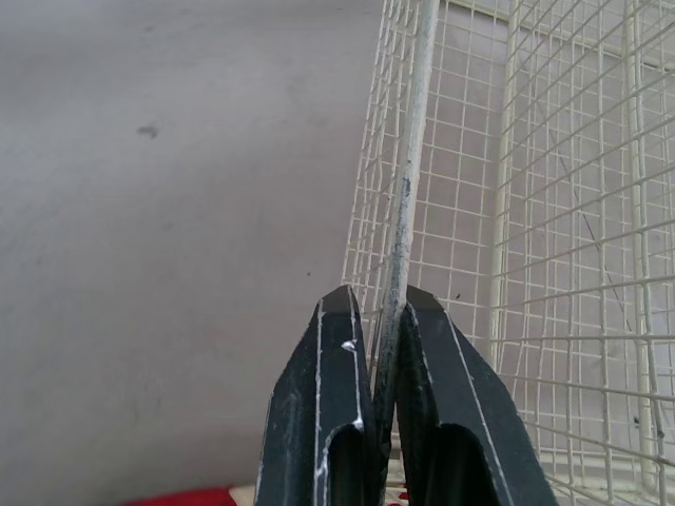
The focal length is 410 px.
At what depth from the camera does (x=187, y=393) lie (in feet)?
0.557

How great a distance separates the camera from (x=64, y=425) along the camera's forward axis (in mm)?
159

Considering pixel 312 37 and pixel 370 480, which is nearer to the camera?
pixel 370 480

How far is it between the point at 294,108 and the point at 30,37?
4.74 inches

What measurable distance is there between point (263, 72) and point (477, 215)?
0.422 ft

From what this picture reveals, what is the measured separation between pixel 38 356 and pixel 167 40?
152 millimetres

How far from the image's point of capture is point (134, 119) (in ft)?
0.611

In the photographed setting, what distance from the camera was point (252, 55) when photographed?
0.204 metres

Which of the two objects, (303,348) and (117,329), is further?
(117,329)

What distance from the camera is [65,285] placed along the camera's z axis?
6.62 inches

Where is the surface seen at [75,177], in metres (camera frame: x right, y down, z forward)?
(-0.113, -0.033, 0.176)

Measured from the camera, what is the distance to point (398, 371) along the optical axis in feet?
0.254

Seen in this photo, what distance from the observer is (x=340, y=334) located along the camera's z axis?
2.71 inches

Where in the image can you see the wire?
[407,199]

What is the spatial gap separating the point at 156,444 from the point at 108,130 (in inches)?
5.37

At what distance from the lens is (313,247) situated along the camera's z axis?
0.629 ft

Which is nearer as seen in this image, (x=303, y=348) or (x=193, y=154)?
(x=303, y=348)

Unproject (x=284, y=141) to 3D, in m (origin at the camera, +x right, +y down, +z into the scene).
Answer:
(-0.026, -0.055, 0.199)
